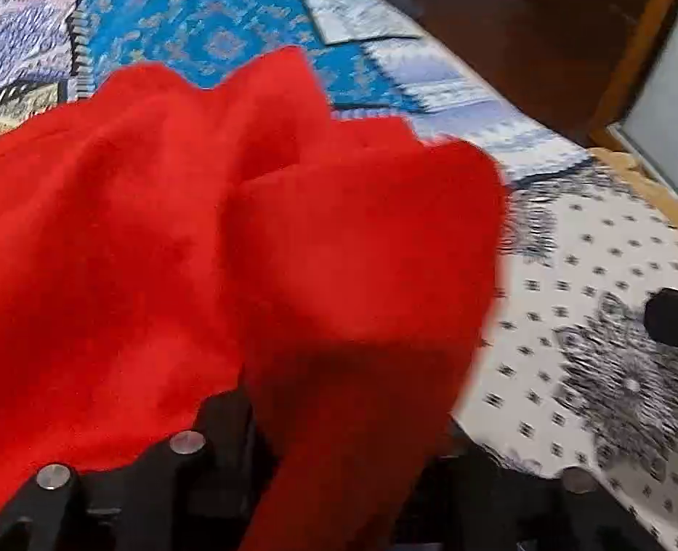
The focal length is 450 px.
Query: Say the depth of point (676,427). (Unit: inches) Just the number.
Result: 7.1
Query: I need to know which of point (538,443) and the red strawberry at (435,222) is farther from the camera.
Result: Red strawberry not visible.
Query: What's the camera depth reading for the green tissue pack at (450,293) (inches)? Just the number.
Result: Not in this picture.
